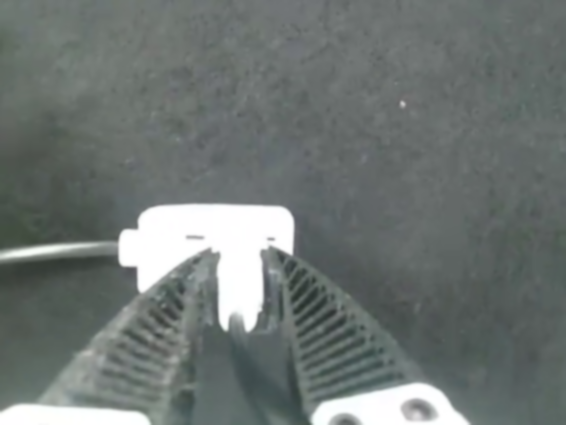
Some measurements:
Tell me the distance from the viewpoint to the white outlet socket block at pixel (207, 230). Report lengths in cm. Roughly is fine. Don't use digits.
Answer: fourteen centimetres
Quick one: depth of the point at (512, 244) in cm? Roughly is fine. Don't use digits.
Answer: sixteen centimetres
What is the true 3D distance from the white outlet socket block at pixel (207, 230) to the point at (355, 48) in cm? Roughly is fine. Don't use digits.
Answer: eight centimetres
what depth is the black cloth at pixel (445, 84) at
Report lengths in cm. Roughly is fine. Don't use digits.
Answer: sixteen centimetres
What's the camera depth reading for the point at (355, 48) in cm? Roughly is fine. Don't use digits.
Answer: fifteen centimetres
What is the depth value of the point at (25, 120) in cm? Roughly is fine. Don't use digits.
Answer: fifteen centimetres
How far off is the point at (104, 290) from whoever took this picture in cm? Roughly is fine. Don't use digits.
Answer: sixteen centimetres
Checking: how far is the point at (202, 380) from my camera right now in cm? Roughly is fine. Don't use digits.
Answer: sixteen centimetres
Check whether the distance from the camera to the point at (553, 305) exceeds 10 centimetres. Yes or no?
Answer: yes
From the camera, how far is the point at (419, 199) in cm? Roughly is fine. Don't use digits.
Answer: sixteen centimetres
